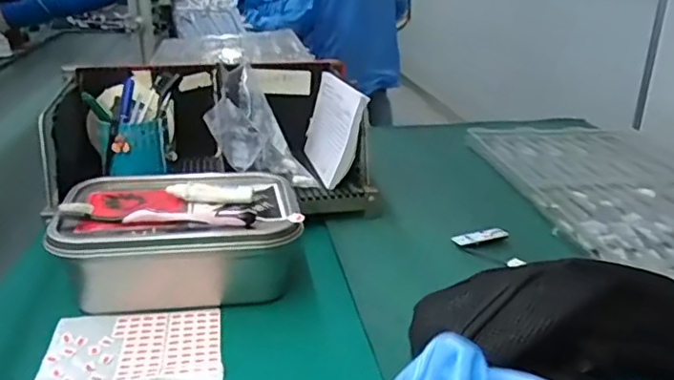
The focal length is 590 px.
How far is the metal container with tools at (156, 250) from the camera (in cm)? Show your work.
Edge pixels: (43, 244), (302, 234)
Real size: about 27.7 cm
Size in pixels = sqrt((302 - 43)^2 + (244 - 234)^2) = 259 px
Distance from the camera = focal length * real size / size in pixels = 590 * 27.7 / 259 = 63.1 cm
